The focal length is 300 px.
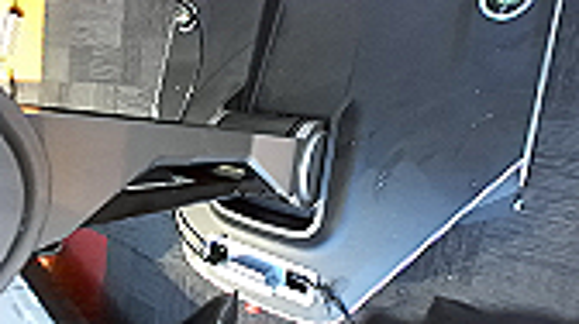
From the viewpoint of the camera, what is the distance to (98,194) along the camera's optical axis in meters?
0.185

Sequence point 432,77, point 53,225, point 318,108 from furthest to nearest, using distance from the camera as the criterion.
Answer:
point 318,108 → point 432,77 → point 53,225

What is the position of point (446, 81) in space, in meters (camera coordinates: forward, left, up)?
(0.390, -0.215, 0.109)

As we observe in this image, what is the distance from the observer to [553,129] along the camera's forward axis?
0.547 meters

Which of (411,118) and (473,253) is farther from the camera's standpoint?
(473,253)

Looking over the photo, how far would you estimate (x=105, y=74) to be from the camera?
1168 mm

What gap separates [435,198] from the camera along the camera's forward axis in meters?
0.384

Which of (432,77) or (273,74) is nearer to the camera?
(432,77)

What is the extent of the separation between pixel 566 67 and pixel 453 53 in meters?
0.326

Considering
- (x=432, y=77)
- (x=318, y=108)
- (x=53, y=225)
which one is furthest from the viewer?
(x=318, y=108)

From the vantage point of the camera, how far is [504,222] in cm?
58.4

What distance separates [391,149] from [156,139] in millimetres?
311

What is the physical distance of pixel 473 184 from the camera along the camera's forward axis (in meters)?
0.367

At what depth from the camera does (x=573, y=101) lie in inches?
20.94

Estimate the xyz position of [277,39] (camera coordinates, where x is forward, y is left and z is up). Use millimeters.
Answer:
(558, 7, 233)

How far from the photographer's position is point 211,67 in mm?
580

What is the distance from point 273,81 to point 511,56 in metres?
0.345

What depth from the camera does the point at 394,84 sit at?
42.0 centimetres

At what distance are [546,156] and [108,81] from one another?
1.347 m

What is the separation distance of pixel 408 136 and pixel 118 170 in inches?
13.80

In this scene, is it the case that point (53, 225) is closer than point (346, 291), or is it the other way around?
point (53, 225)

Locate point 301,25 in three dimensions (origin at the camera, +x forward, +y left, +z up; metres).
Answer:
(0.539, -0.036, 0.250)

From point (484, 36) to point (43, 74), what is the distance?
171.2 centimetres
